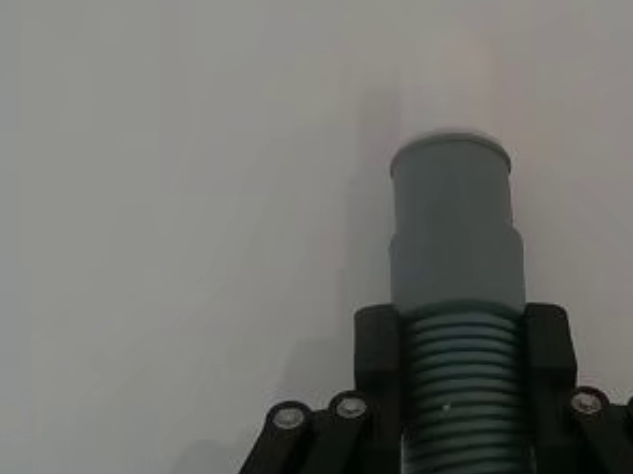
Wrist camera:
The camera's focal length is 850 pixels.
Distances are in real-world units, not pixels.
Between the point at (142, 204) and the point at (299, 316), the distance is 4.4 cm.
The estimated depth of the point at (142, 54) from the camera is 21.4 cm.
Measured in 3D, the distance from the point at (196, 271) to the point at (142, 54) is 6.2 cm.
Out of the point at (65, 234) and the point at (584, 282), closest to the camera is the point at (584, 282).
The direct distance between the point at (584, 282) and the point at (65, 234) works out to 11.0 cm.
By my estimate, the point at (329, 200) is 18.7 cm from the camera.
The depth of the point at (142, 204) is 19.1 cm.
